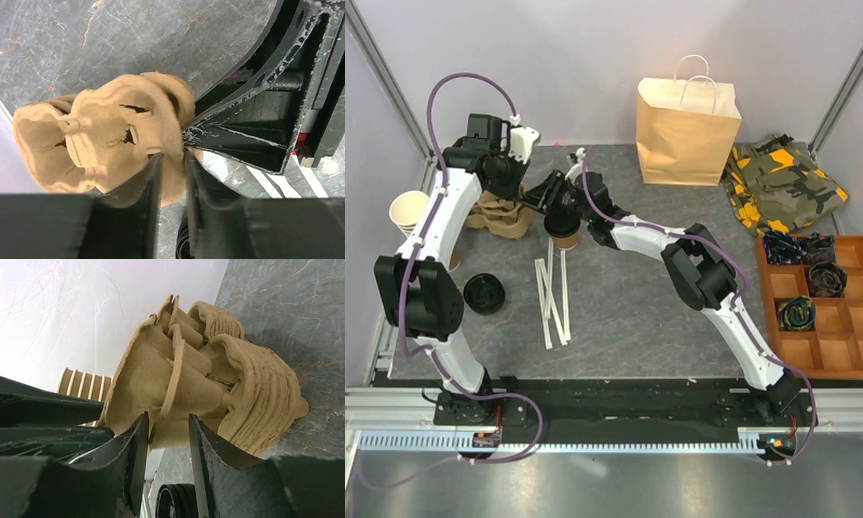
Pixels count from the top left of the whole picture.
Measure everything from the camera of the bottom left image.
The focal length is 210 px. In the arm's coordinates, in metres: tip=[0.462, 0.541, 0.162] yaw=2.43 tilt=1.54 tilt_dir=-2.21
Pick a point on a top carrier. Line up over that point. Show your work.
Top carrier: at (161, 383)
Going straight down, the gripper lands at: (168, 418)
Offset right in the picture ≈ 0.019 m (as if seen from straight overhead; perspective puts the point's pixel left of the landing spot)
Offset up in the picture ≈ 0.014 m
Picture right, in the arm's axes = (cos(yaw), sin(yaw)) = (cos(2.43), sin(2.43)) = (-0.757, 0.653)
Picture up, in the arm's axes = (-sin(yaw), cos(yaw)) = (-0.653, -0.757)
Move = offset right × picture right + offset up × picture up = 0.019 × (-0.757, 0.653) + 0.014 × (-0.653, -0.757) = (-0.024, 0.002) m
Target = tip + move = (0.462, 0.541) + (-0.024, 0.002) = (0.438, 0.543) m
Distance to move = √((-0.024)² + 0.002²) = 0.024 m
Already lined up (within 0.02 m)? 0.024 ≥ 0.02, so no
